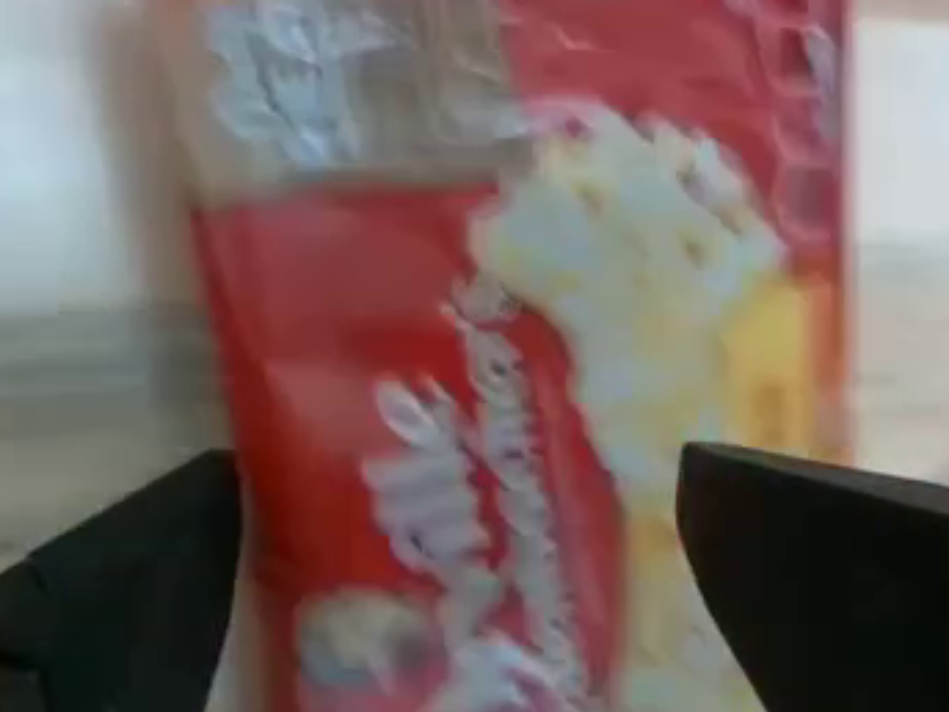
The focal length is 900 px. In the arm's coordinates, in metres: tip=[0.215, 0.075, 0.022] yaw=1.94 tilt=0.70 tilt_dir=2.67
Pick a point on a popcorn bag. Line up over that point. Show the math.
Popcorn bag: at (497, 26)
Spot straight below the gripper: (421, 487)
Offset right in the image ~ 0.009 m
Offset up in the image ~ 0.063 m
Image right, in the arm's axes = (cos(yaw), sin(yaw)) = (cos(1.94), sin(1.94)) = (-0.361, 0.933)
Image up, in the arm's axes = (-sin(yaw), cos(yaw)) = (-0.933, -0.361)
Move = offset right * image right + offset up * image up = 0.009 * (-0.361, 0.933) + 0.063 * (-0.933, -0.361) = (-0.062, -0.014) m
New position = tip + move = (0.215, 0.075) + (-0.062, -0.014) = (0.153, 0.061) m
Distance to move = sqrt((-0.062)**2 + (-0.014)**2) = 0.064 m
Lined up already (within 0.02 m)? 0.064 >= 0.02, so no
